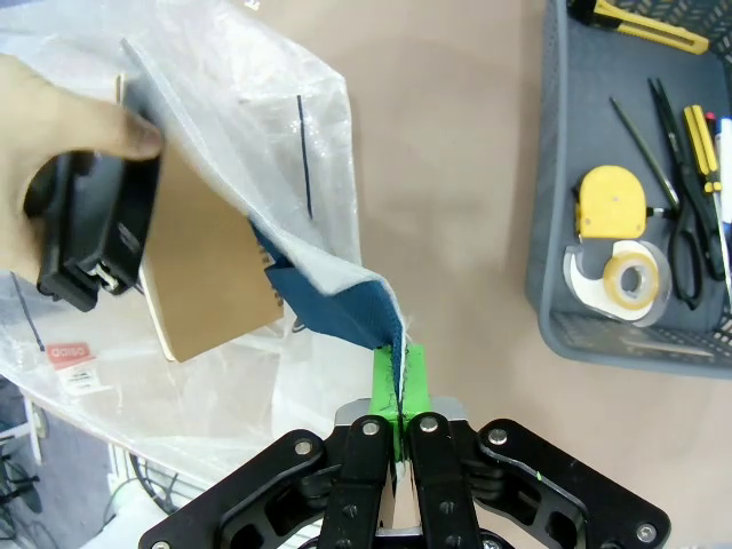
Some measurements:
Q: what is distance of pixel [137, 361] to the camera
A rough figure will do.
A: 17 inches
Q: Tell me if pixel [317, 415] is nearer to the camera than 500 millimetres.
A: yep
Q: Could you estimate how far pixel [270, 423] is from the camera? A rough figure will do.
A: 15 inches
